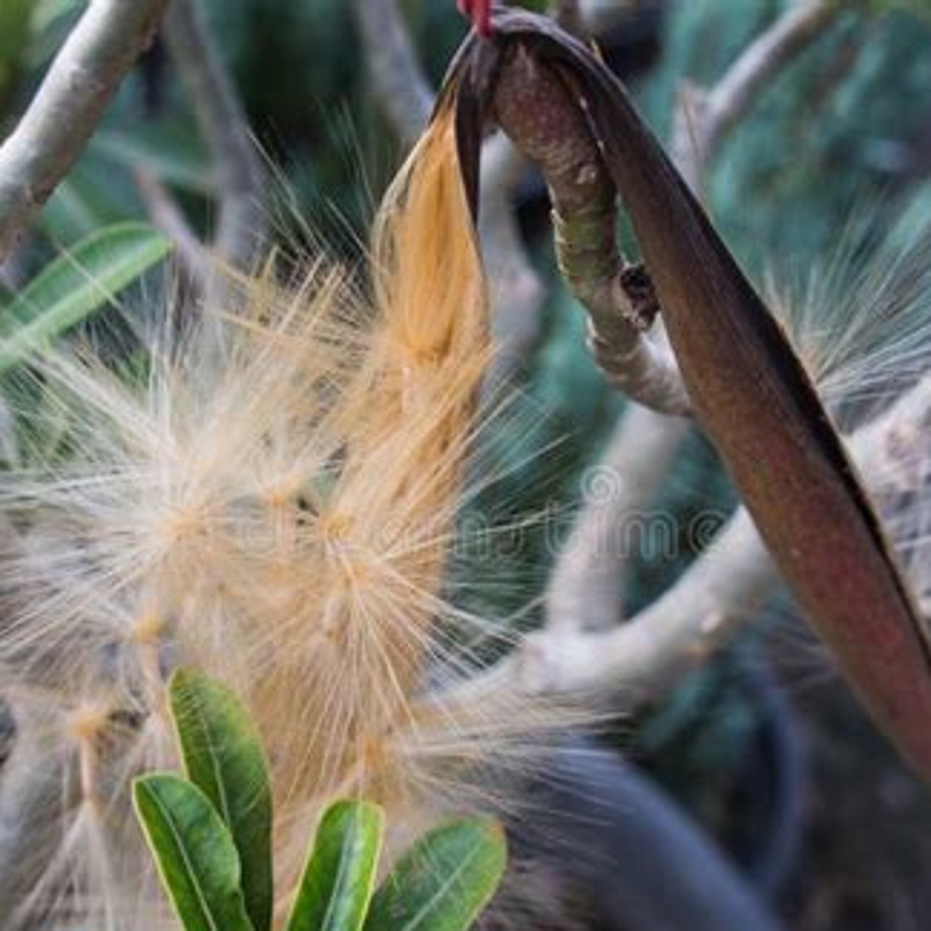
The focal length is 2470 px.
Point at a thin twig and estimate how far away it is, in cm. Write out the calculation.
Pixel: (590, 234)
Opposite edges: (515, 53), (662, 412)
Span in the image = sqrt((662 - 515)^2 + (412 - 53)^2) = 388 px
Actual span: about 7.2 cm
Depth = focal length * actual span / span in the image = 2470 * 7.2 / 388 = 45.8 cm
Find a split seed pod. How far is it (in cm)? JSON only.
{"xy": [748, 403], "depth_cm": 47.4}
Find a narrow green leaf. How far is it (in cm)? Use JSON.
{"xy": [231, 783], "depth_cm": 50.1}
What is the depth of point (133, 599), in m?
0.54
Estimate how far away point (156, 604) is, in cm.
53.0
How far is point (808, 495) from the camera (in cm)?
49.4
